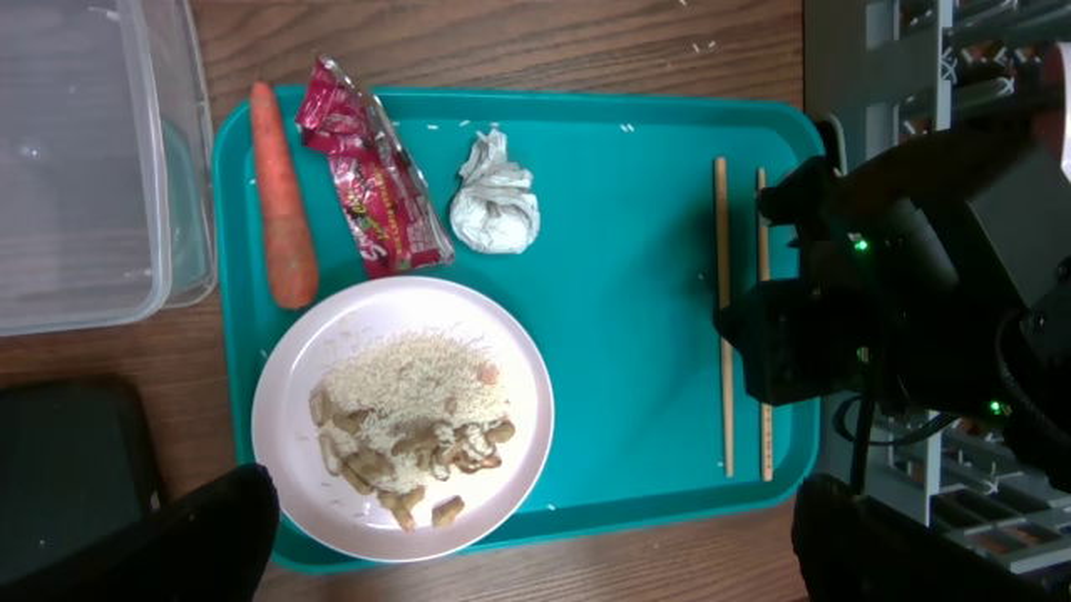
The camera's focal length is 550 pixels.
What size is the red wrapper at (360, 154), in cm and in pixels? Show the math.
Actual span ≈ 12.2 cm
Endpoints: (316, 64), (415, 267)
Span in the image = √((415 − 316)² + (267 − 64)²) = 226 px
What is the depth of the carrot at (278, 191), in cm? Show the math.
Actual span ≈ 13.0 cm
Endpoints: (260, 79), (298, 308)
Span in the image = √((298 − 260)² + (308 − 79)²) = 232 px
Distance = focal length × actual span ÷ span in the image = 550 × 13.0 ÷ 232 = 30.8 cm
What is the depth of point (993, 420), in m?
0.208
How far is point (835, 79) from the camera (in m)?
0.380
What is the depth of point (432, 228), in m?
0.319
